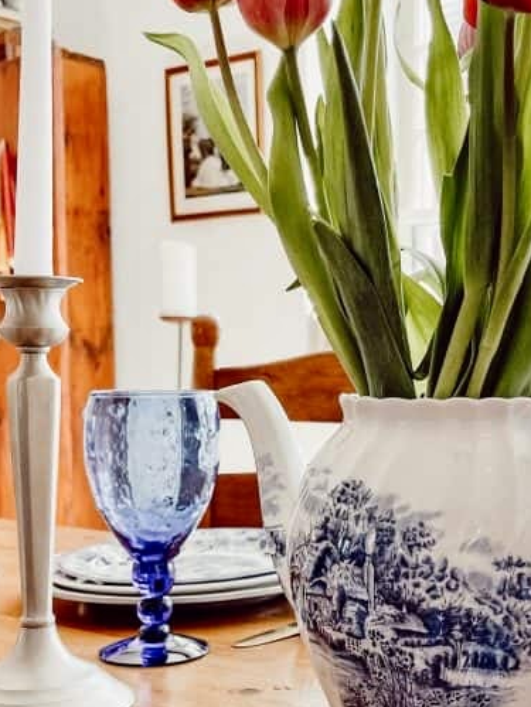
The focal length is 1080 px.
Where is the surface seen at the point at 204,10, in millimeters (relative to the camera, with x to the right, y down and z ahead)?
(-31, -179, 581)

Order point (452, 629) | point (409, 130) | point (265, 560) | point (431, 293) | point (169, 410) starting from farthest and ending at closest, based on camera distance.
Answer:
point (409, 130) → point (265, 560) → point (169, 410) → point (431, 293) → point (452, 629)

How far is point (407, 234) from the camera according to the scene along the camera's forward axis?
3.06 m

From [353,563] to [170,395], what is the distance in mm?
337

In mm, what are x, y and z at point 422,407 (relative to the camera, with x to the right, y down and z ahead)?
(74, 26, 503)

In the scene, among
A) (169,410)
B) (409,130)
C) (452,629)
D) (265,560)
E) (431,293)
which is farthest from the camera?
(409,130)

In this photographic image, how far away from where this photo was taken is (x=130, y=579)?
3.39ft

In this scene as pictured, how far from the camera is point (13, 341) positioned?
2.31 ft

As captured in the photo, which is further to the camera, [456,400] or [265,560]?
[265,560]

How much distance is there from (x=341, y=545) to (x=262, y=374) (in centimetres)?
121

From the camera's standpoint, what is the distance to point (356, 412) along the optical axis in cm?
53

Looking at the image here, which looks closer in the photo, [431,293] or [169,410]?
[431,293]

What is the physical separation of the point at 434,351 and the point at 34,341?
0.95 feet

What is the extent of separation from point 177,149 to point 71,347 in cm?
68

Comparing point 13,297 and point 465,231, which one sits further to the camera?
point 13,297

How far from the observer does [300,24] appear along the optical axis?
0.52 meters

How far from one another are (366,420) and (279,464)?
0.11m

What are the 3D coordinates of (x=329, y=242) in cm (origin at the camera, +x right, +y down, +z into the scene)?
(3, -5, 52)

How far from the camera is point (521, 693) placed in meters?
0.47

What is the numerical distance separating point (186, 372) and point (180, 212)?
19.0 inches

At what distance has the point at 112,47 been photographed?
3.50m

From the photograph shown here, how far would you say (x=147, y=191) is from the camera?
11.2 ft

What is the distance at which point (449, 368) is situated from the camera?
20.5 inches
